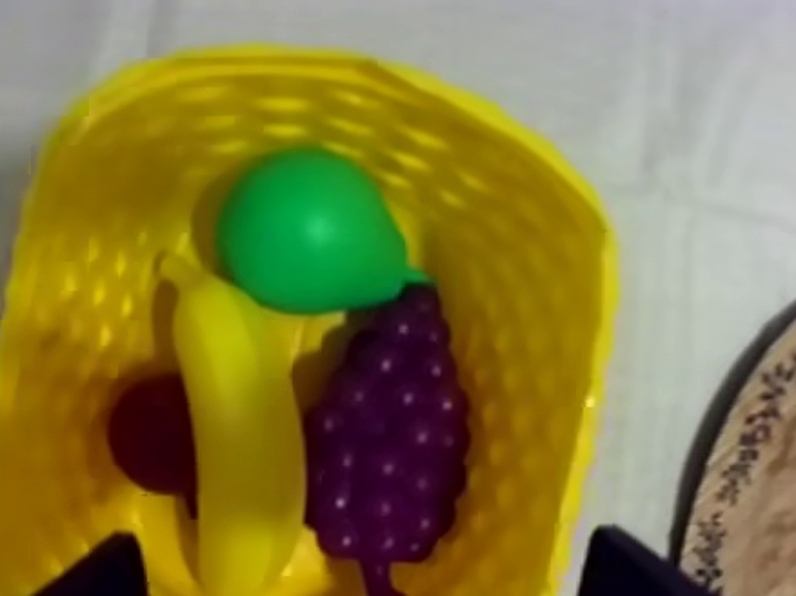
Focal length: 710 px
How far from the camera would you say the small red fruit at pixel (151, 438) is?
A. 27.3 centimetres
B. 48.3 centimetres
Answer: A
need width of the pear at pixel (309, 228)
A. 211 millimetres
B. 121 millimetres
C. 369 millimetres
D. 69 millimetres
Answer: D
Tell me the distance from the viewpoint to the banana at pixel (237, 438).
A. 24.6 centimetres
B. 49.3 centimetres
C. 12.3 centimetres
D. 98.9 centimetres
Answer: A
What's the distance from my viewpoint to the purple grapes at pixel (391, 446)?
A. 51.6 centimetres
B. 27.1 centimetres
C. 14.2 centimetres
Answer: B
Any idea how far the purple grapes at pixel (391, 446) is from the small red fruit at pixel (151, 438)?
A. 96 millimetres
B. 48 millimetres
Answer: A
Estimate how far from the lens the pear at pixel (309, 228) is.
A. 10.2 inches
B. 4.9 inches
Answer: A
